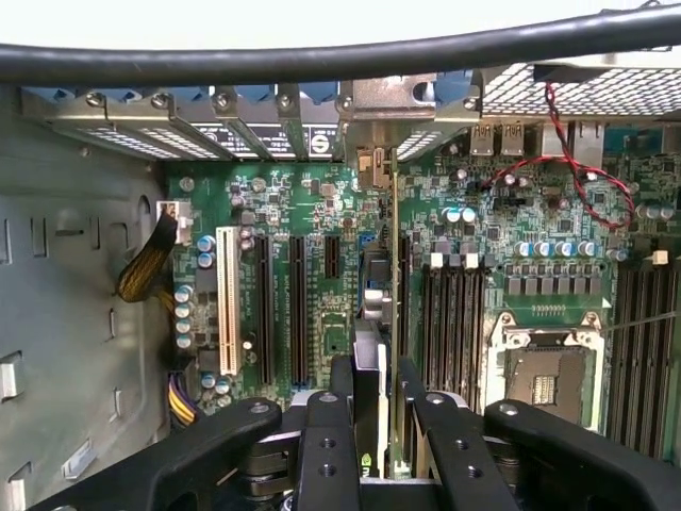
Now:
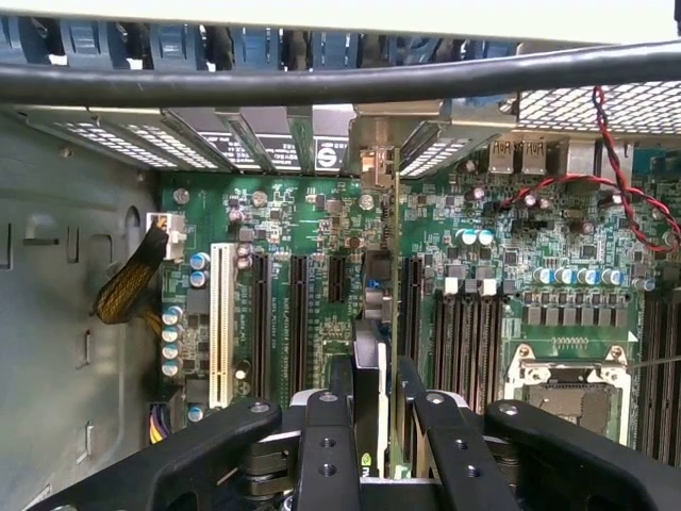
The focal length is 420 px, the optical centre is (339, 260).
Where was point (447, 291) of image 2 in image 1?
[433, 265]
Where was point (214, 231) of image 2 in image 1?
[218, 215]
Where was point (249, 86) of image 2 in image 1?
moved
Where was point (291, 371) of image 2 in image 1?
[293, 341]
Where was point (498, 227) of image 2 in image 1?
[481, 205]
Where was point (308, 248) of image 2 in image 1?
[305, 229]
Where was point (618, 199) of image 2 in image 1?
[591, 176]
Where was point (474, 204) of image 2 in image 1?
[458, 184]
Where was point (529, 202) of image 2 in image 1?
[508, 181]
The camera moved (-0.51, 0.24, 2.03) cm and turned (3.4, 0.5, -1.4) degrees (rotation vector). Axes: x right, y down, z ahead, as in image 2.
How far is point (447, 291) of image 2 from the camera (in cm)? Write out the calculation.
Match in image 1: (433, 265)
Lens distortion: small
Without the rotation = (433, 265) rotated by (-3.4, -0.5, 1.4) degrees = (429, 292)
Shift in x = 429 - 447 = -18 px
Pixels from centre = 429 - 339 = 90 px
Depth = (focal length · move right - pixels from centre · move ahead) / shift = (420 · (-0.51) - 90 · 2.03) / (-18) = (-214.2 - 182.7) / (-18) = -396.9 / (-18) = 22.0 cm
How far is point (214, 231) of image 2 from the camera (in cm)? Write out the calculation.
Match in image 1: (218, 215)
Lens distortion: small
Without the rotation = (218, 215) rotated by (-3.4, -0.5, 1.4) degrees = (215, 237)
Shift in y = 237 - 231 = 6 px, too small to triangulate
Depth by eye ≈ 22.7 cm
